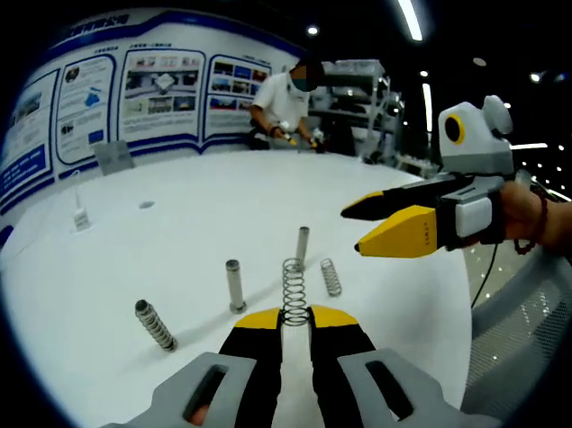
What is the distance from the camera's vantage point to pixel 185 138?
5.970 feet

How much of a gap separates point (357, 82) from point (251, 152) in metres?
1.99

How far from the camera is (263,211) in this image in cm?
37.6

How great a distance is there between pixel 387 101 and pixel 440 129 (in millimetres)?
3225

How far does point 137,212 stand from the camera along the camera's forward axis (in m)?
0.32

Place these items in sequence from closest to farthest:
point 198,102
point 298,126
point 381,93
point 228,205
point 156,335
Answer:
point 156,335, point 228,205, point 298,126, point 198,102, point 381,93

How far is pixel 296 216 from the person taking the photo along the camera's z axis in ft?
1.22

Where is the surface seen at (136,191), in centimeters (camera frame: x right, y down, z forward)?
(-42.9, -6.6, 42.2)

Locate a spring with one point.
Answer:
(294,284)

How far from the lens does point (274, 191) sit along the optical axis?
0.50m

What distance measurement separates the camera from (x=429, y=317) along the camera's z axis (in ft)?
0.50

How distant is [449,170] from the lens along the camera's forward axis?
0.451 ft

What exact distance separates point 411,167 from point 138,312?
18.687ft

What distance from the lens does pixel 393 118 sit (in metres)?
2.76

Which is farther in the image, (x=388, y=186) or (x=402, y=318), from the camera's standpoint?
(x=388, y=186)

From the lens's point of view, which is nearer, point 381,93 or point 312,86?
point 312,86

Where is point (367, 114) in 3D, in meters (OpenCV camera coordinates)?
(0.913, -1.127, 1.797)

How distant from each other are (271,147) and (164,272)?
1348 mm
